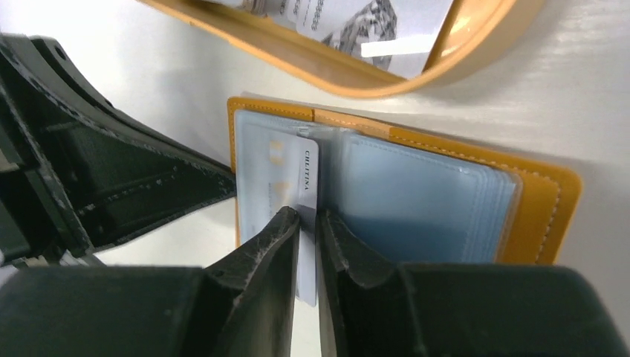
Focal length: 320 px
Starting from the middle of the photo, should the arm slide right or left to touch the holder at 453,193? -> right
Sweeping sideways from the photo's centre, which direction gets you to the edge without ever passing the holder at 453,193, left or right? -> left
